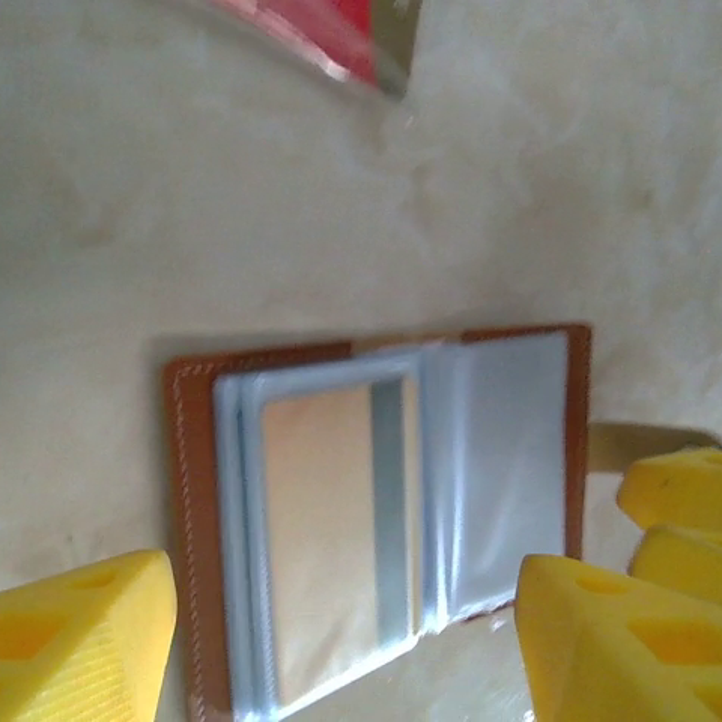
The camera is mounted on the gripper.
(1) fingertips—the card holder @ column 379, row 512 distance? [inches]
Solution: 3.3 inches
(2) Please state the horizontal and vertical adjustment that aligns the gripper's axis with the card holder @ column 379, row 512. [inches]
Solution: 0.4 inches right / 1.8 inches down
